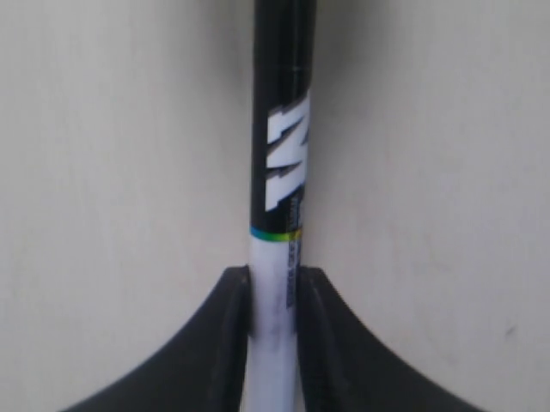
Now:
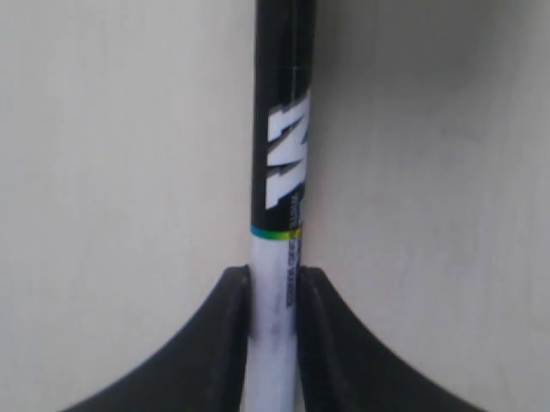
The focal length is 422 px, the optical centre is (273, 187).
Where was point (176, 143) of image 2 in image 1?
[78, 156]
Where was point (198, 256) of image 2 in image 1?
[119, 263]
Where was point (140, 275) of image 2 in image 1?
[65, 292]
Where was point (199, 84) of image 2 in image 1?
[90, 95]
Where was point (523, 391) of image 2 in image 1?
[437, 338]
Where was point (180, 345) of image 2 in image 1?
on the gripper
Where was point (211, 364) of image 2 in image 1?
on the gripper
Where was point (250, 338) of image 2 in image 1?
moved
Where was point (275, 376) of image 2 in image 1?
moved
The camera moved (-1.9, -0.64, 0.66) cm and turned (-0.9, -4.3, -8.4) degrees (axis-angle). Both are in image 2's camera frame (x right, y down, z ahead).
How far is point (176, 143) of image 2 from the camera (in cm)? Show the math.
Match in image 1: (78, 156)
Lens distortion: small
Without the rotation = (78, 156) rotated by (0.9, 4.3, 8.4) degrees = (122, 125)
Disparity in x = 122 - 176 = -54 px
Pixels from centre = 122 - 273 = -151 px
Depth = (focal length * move right - pixels from centre * move ahead) / disparity = (422 * (-1.9) - (-151) * 0.66) / (-54) = (-801.8 - (-99.66)) / (-54) = -702.14 / (-54) = 13.0 cm
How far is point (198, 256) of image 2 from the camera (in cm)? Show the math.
Match in image 1: (119, 263)
Lens distortion: small
Without the rotation = (119, 263) rotated by (0.9, 4.3, 8.4) degrees = (146, 234)
Disparity in x = 146 - 198 = -52 px
Pixels from centre = 146 - 273 = -127 px
Depth = (focal length * move right - pixels from centre * move ahead) / disparity = (422 * (-1.9) - (-127) * 0.66) / (-52) = (-801.8 - (-83.82)) / (-52) = -717.98 / (-52) = 13.8 cm
